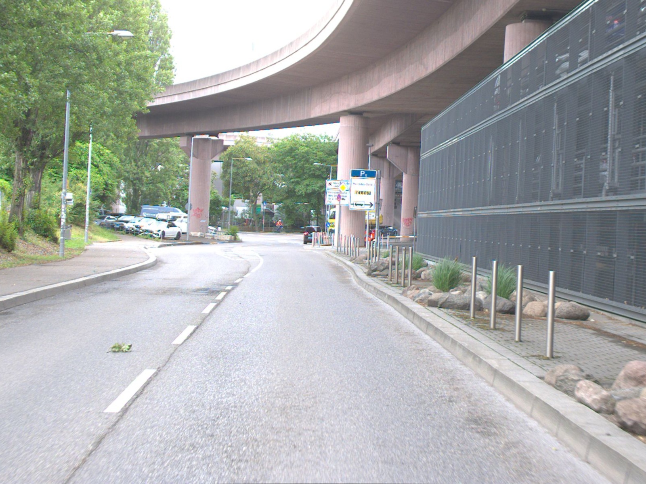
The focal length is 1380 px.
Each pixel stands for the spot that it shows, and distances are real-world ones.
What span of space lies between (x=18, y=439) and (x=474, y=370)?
643 cm

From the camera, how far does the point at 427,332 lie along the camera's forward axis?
1934 cm

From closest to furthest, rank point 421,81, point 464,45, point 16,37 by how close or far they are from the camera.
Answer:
point 16,37
point 464,45
point 421,81

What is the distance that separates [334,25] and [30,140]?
80.9ft

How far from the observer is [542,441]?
9834mm

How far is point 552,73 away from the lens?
105 ft

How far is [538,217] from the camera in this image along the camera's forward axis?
33202 mm

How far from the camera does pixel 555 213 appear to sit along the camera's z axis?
30920mm

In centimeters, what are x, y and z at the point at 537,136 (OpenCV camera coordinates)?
(524, -255, 3374)

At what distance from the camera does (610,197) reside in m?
25.3

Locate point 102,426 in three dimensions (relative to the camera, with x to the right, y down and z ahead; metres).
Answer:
(-1.62, 1.35, 10.14)

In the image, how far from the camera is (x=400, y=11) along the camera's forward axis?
6189cm

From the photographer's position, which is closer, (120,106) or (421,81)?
(120,106)

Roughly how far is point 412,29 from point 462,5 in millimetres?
8415

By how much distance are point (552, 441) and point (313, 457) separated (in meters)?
1.90

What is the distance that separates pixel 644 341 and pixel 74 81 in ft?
92.6

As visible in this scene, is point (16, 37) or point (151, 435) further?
point (16, 37)

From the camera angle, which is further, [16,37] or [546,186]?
[16,37]

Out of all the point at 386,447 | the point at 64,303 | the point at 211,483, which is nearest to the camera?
the point at 211,483

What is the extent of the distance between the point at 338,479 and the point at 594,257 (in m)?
19.1

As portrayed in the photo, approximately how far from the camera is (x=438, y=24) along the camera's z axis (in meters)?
64.1

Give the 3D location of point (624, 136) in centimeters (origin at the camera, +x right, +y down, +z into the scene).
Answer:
(535, -186, 2460)

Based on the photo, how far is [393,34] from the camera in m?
69.3
